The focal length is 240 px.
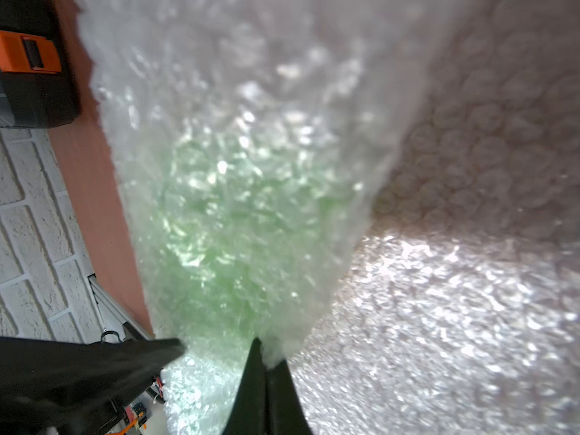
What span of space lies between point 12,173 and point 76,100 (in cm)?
33.3

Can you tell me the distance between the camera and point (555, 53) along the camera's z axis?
7.3 centimetres

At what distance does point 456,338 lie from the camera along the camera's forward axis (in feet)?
0.370

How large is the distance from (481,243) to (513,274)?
0.014 meters

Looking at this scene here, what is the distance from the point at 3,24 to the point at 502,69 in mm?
425

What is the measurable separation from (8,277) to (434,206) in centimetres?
75.9

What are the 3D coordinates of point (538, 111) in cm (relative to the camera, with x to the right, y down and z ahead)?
(7.2, -2.9, 7.8)

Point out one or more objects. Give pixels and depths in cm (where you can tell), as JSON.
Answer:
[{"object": "green goblet", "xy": [225, 233]}, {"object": "bubble wrap", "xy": [458, 319], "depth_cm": 11.0}]

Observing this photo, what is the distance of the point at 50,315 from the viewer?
0.539 m

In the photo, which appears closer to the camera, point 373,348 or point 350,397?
point 373,348

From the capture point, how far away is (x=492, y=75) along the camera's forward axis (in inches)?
3.15

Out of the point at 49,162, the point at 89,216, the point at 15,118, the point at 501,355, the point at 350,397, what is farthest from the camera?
the point at 49,162

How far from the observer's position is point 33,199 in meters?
0.474

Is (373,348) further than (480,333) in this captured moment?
Yes

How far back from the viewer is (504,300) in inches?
3.89

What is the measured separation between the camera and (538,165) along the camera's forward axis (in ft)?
0.268

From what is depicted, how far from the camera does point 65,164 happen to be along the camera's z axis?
16.07 inches

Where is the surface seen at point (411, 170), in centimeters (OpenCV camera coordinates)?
(4.8, -1.8, 10.2)
